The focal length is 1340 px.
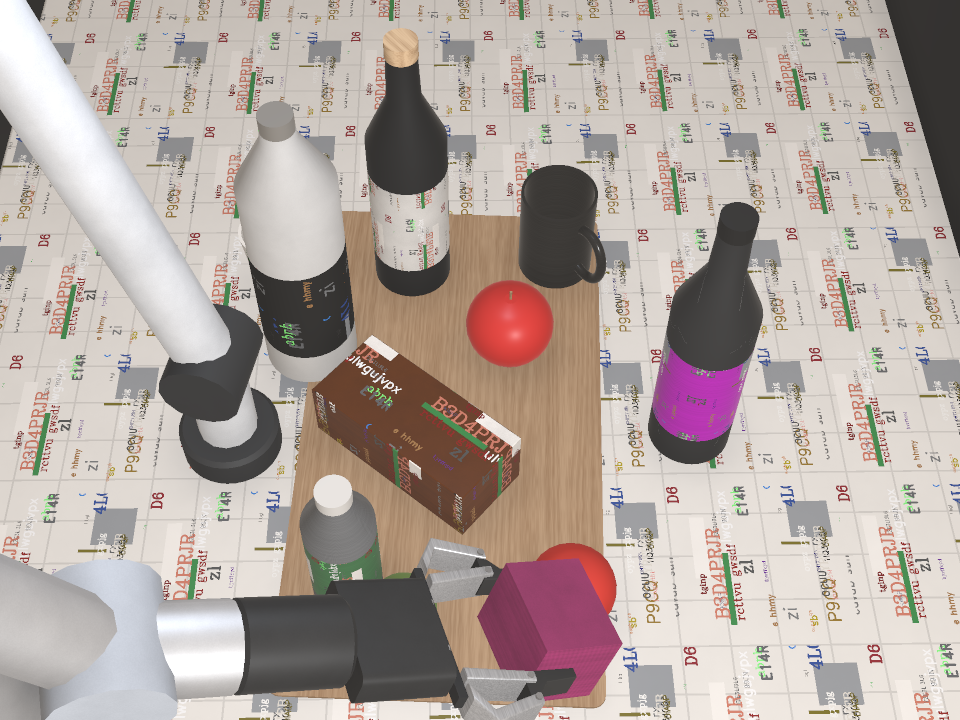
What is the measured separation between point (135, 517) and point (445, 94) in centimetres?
61.2

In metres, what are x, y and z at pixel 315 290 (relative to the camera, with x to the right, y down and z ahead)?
(-0.145, -0.061, 1.188)

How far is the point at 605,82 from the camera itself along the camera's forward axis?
154.6cm

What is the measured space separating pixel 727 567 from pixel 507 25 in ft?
2.424

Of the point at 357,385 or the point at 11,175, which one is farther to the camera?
the point at 11,175

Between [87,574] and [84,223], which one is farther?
[84,223]

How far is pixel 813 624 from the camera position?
1155mm

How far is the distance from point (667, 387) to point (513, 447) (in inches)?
5.71

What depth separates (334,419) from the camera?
1.224 m

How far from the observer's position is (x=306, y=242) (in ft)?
3.722

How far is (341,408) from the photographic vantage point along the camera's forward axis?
1.201m

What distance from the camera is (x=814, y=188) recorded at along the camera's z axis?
1451 millimetres

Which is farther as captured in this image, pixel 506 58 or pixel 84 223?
pixel 506 58

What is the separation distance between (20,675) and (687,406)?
665 millimetres

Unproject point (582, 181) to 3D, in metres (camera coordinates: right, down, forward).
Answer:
(0.101, -0.176, 1.326)

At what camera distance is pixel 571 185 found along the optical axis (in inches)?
52.79

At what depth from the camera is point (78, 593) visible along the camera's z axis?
68.5 cm
